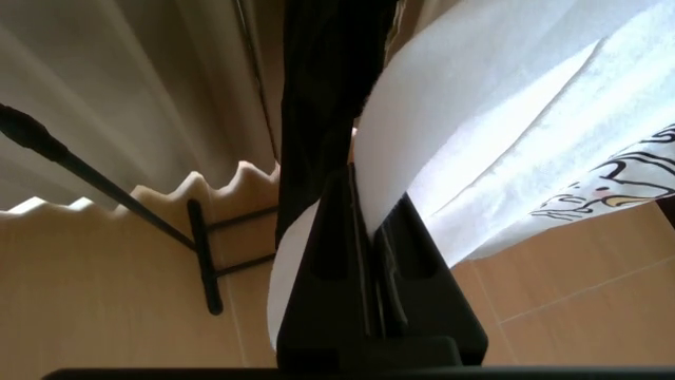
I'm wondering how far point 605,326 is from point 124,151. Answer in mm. 1615 mm.
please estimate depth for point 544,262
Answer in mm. 1232 mm.
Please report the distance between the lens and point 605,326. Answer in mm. 1146 mm.
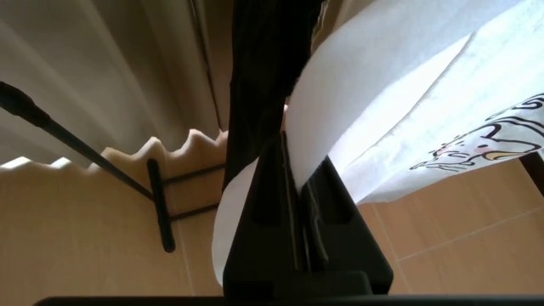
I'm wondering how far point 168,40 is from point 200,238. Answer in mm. 781 mm.
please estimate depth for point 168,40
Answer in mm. 721 mm.
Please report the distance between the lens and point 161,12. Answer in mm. 634 mm.
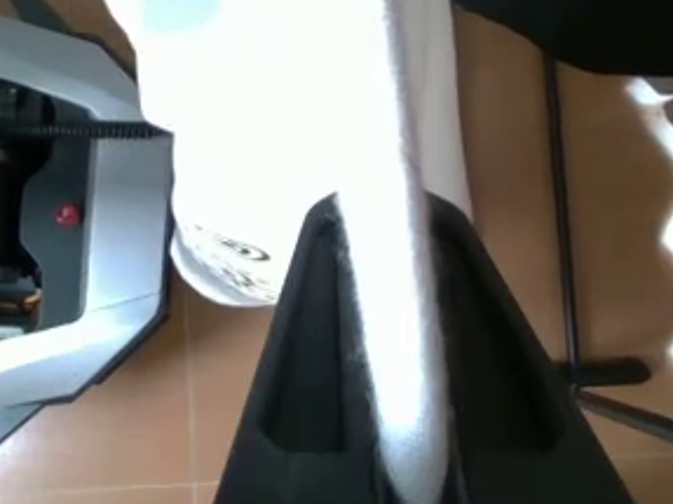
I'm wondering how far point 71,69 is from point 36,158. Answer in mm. 131 mm.
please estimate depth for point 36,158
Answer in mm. 977 mm.
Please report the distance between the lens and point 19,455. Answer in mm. 1142 mm.
